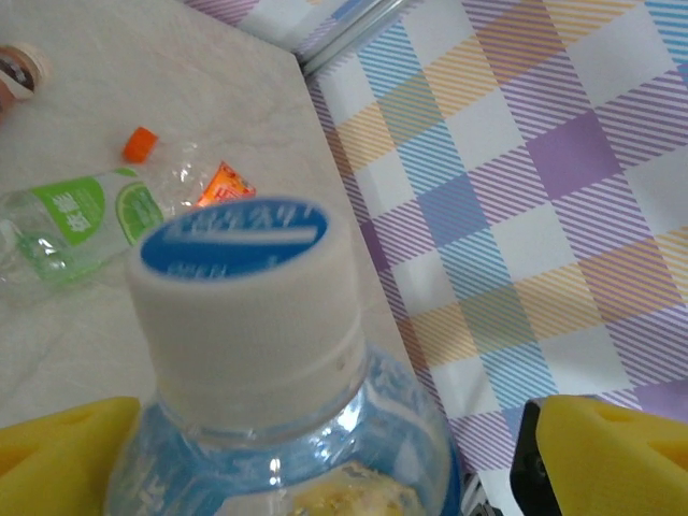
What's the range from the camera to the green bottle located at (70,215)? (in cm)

26.0 centimeters

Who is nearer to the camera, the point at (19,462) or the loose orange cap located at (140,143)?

the point at (19,462)

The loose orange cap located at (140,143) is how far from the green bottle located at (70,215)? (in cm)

11.6 centimeters

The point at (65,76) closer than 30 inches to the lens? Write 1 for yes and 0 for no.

1

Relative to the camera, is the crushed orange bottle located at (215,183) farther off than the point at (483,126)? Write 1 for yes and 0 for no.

0

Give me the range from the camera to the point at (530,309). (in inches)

23.5 inches

